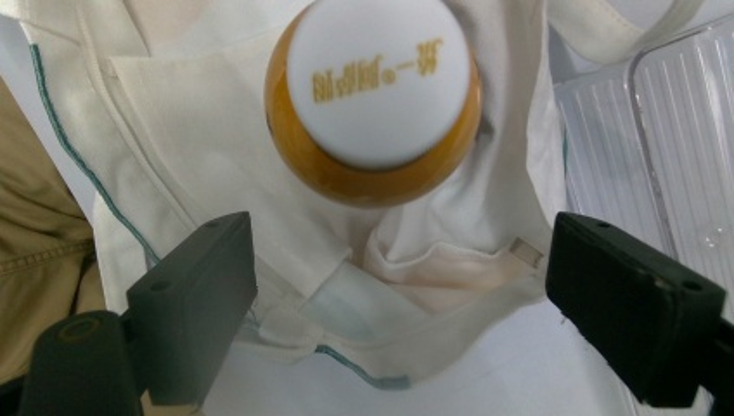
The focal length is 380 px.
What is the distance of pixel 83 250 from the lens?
355mm

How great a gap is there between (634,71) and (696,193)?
8.7 centimetres

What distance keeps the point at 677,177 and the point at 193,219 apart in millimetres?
279

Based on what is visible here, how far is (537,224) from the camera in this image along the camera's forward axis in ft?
0.524

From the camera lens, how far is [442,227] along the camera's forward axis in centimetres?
18.9

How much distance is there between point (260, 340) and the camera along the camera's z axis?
0.474 ft

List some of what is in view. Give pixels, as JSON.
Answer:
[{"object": "clear plastic tray", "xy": [650, 148]}, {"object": "bottle", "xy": [373, 104]}]

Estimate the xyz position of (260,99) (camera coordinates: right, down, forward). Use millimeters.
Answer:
(-61, -63, 218)

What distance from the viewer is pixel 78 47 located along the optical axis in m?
0.155

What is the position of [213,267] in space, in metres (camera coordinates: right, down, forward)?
(-0.031, 0.012, 0.077)

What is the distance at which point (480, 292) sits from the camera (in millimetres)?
201

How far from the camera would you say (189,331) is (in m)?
0.066

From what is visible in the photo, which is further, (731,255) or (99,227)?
(731,255)

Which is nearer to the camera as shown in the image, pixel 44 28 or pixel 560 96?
pixel 44 28

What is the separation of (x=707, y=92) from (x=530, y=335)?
181mm

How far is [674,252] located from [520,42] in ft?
0.639

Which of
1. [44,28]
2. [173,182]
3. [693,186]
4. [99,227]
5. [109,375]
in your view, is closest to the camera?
[109,375]

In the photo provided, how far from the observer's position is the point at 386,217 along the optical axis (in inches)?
7.69
